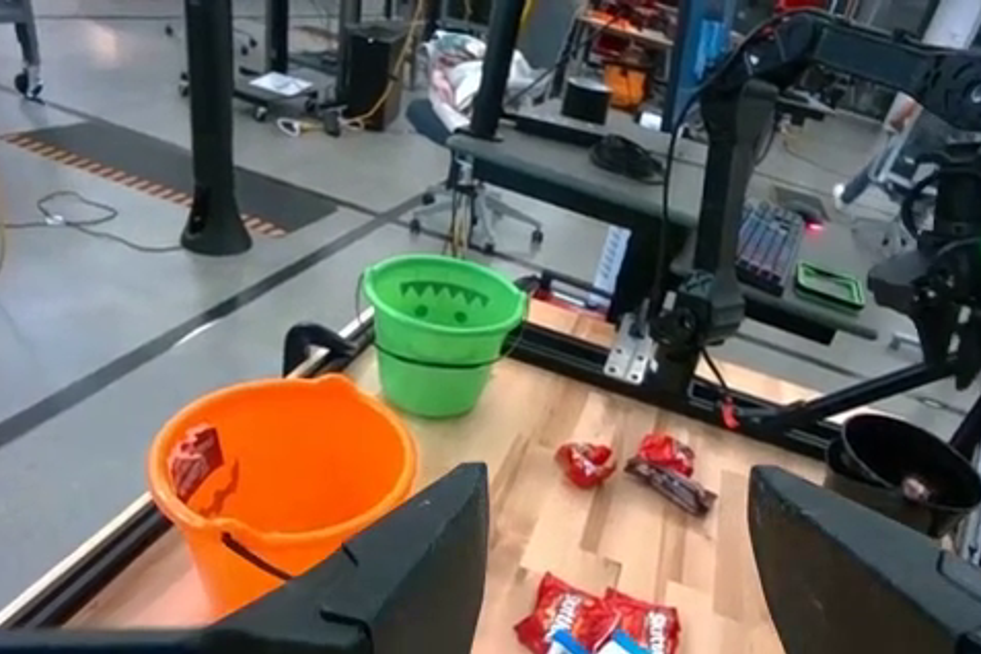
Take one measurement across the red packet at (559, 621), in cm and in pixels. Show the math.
Real size ≈ 5.8 cm
Edge pixels: (535, 607), (599, 645)
Size in the image = √((599 − 535)² + (645 − 607)²) = 74 px
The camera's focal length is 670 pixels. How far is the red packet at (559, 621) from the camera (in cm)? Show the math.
Depth = focal length × real size ÷ size in the image = 670 × 5.8 ÷ 74 = 52.5 cm
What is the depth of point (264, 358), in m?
2.169
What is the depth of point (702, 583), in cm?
62.1
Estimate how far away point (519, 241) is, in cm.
336.5
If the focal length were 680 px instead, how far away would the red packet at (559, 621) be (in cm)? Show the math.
Depth = focal length × real size ÷ size in the image = 680 × 5.8 ÷ 74 = 53.3 cm
